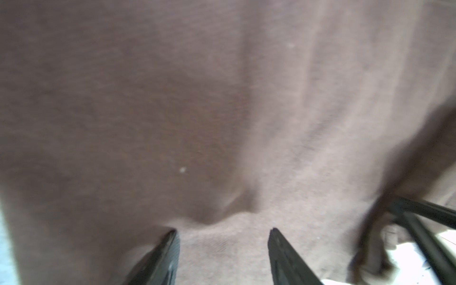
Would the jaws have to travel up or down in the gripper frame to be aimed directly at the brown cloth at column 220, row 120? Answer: For pointing at the brown cloth at column 220, row 120, the required vertical shift in the gripper frame is up.
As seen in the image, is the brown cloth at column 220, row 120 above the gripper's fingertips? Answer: Yes.
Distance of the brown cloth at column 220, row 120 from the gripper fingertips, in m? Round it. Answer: The separation between the fingertips and the brown cloth measures 0.07m.
